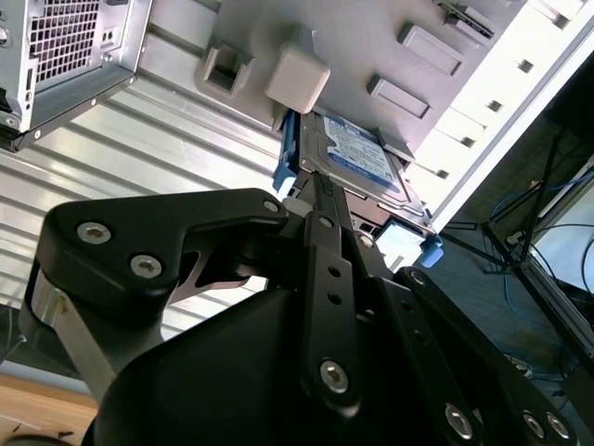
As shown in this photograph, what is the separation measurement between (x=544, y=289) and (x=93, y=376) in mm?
1199

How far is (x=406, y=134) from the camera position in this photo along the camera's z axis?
1.156 feet

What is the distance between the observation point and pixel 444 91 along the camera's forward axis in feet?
1.081

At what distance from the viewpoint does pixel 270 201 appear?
11.8cm

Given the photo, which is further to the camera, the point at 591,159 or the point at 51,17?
the point at 591,159

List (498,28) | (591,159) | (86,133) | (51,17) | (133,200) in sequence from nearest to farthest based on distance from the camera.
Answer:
(133,200), (51,17), (498,28), (86,133), (591,159)

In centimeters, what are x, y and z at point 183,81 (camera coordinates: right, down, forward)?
(-10.3, -12.8, 33.4)

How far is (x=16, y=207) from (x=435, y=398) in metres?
0.482

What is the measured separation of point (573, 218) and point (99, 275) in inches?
59.18

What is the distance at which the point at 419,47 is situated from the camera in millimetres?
304

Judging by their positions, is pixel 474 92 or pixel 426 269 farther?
pixel 426 269

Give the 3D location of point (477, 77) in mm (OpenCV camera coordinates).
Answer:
(165, -130, 330)

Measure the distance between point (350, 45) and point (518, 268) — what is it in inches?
39.48

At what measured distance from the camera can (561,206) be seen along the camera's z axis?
1.216 metres

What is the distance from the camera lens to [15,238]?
429 millimetres

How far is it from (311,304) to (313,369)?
17mm

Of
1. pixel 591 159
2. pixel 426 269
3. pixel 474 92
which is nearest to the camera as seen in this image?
pixel 474 92

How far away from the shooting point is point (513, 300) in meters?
1.609

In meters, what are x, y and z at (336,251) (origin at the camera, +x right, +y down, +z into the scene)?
(0.012, 0.009, 0.107)

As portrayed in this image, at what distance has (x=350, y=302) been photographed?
0.086 meters

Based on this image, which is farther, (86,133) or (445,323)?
(86,133)

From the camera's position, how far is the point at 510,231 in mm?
1384

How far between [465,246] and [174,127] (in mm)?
1043
